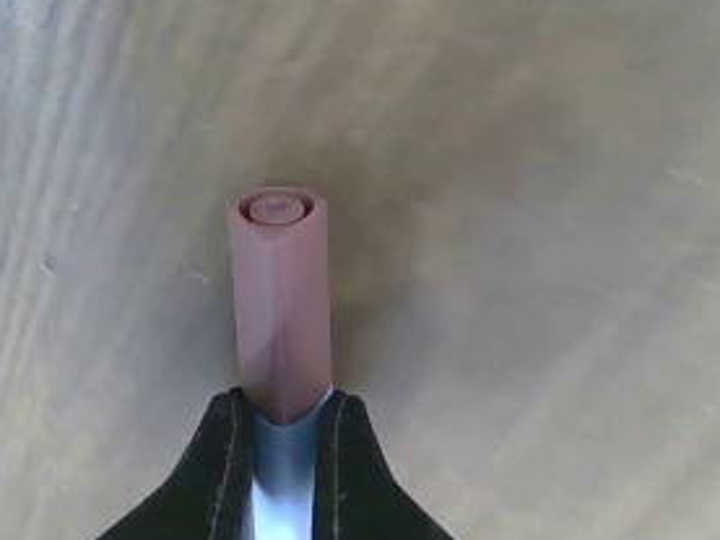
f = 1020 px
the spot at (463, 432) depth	16.1 cm.
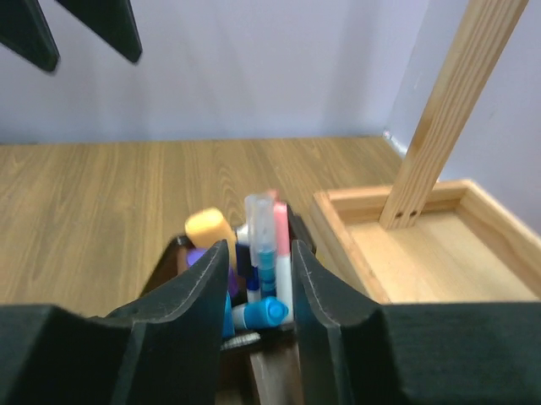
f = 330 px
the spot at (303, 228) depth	22.2 cm.
